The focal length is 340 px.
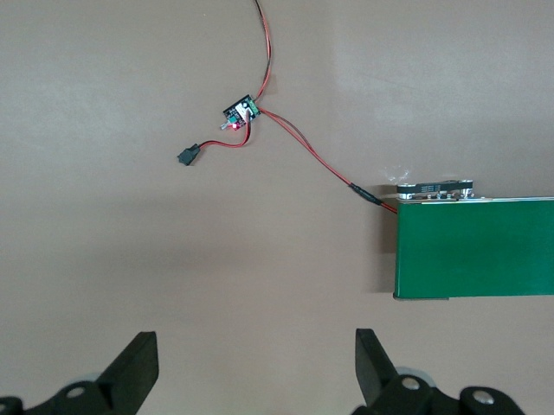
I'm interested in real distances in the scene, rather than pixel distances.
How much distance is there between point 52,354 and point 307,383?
19.09 inches

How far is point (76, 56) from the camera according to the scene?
51.8cm

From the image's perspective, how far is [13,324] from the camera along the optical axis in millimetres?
616

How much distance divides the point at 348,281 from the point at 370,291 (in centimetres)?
4.5

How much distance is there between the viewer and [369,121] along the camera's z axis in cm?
52.7

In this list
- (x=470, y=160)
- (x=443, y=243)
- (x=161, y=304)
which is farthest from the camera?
(x=161, y=304)

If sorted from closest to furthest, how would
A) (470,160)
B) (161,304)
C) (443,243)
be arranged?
(443,243), (470,160), (161,304)

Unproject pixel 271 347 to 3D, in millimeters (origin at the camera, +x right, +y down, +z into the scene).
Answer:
(-15, 251, 614)

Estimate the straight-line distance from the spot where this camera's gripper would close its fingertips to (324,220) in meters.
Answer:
0.410

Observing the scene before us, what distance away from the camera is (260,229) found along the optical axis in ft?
1.865

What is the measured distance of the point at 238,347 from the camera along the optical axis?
616 millimetres

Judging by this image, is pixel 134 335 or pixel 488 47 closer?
pixel 488 47

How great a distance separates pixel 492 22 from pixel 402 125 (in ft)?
0.631

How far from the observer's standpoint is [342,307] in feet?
1.948

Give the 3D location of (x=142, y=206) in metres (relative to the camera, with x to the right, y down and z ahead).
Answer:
(-0.232, -0.009, 0.565)

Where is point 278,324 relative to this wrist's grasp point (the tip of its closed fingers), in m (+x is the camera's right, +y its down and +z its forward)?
(0.008, 0.142, 0.439)

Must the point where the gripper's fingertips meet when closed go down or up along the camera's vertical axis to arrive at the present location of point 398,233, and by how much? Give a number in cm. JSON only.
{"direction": "up", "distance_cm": 3.0}

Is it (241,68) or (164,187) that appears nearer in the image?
(241,68)

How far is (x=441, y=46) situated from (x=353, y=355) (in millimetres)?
538

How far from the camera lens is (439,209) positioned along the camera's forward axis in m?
0.485

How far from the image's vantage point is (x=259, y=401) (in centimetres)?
63.9

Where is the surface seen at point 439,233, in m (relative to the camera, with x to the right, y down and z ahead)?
(0.235, 0.032, 0.492)

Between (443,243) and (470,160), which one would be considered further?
(470,160)

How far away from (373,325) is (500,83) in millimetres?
446

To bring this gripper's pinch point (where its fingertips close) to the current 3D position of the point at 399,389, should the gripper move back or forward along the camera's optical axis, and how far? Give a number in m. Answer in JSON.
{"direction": "back", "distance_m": 0.062}

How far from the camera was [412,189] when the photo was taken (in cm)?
48.4

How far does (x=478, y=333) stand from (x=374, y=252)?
0.248 m
